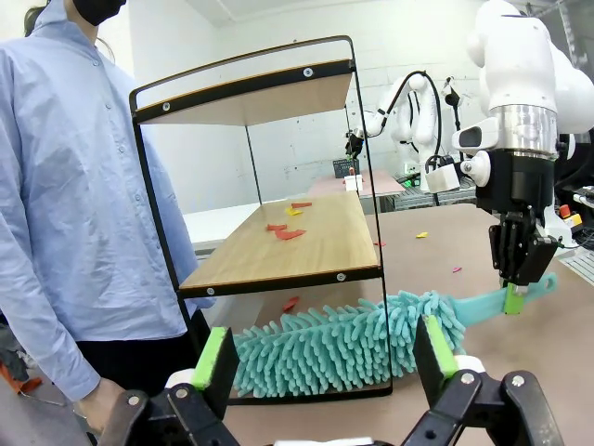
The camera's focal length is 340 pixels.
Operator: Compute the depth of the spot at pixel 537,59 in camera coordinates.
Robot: Approximately 25.5 centimetres.
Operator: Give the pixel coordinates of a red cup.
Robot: The camera can't see the red cup from here.
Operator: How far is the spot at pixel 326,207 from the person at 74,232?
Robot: 39.3 centimetres
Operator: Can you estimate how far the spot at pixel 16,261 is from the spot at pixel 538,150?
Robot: Just about 60.1 centimetres.
